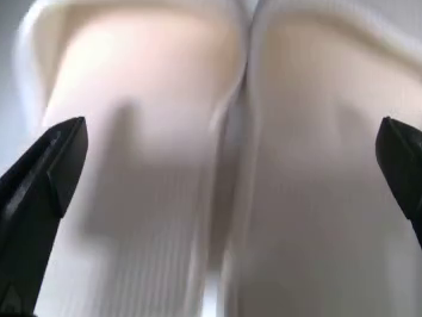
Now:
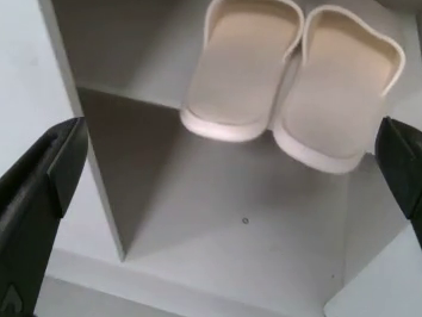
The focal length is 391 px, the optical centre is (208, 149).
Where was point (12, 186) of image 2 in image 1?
on the gripper
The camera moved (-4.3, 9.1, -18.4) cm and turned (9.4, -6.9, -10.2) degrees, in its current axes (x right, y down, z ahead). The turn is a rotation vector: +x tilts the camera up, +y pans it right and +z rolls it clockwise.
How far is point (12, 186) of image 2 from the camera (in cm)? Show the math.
Same point in image 1: it moves with the camera, so can't triangulate
Depth ≈ 8.9 cm
